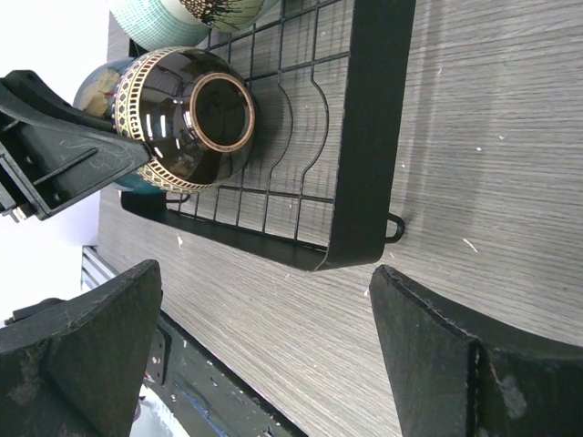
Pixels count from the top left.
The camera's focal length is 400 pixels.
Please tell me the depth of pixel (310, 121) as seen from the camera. 29.9 cm.
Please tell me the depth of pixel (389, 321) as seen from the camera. 12.7 cm.
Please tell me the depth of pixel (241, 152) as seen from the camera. 29.6 cm.
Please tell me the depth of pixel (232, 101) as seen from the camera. 28.3 cm.
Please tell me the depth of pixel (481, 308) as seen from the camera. 20.9 cm.
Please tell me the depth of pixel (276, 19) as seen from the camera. 32.4 cm.
